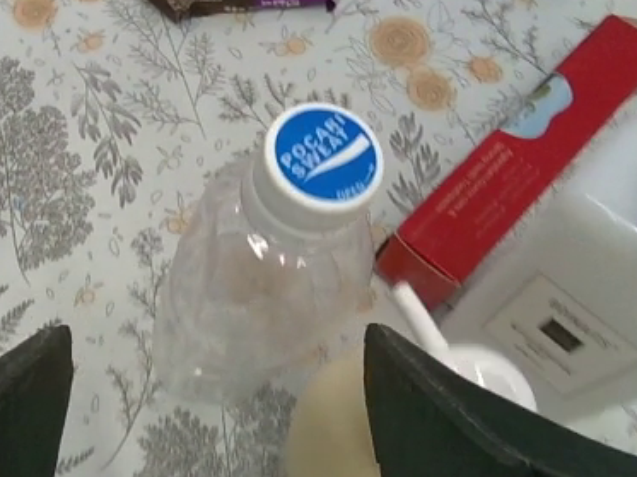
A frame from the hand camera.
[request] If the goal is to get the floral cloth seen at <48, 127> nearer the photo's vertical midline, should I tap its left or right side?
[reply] left
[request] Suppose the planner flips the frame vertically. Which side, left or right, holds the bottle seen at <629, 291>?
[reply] right
